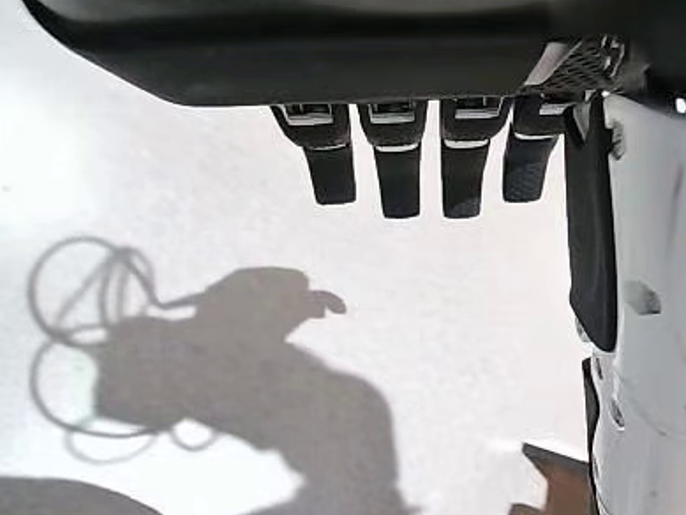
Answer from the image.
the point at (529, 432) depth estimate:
56.3 centimeters
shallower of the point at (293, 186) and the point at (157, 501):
The point at (157, 501)
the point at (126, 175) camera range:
53.8 centimeters
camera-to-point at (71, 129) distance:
54.2 centimeters
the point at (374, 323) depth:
55.3 centimeters
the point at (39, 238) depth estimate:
50.9 centimeters
